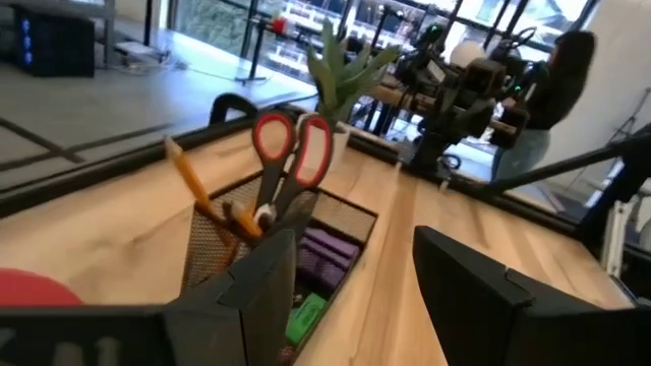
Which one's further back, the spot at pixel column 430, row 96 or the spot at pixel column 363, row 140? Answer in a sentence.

Between the spot at pixel column 430, row 96 and the spot at pixel column 363, row 140, the greater distance from the camera belongs to the spot at pixel column 363, row 140.

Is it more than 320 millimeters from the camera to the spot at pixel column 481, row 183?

yes

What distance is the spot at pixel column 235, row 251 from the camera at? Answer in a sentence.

The distance between the camera and the spot at pixel column 235, row 251 comes out to 232 millimeters.

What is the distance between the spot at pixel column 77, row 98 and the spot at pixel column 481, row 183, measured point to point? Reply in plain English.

Straight-line distance, the spot at pixel column 77, row 98 to the spot at pixel column 481, row 183: 2978 millimeters.

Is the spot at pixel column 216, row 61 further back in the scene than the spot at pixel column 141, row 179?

yes

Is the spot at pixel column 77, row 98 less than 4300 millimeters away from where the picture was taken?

yes

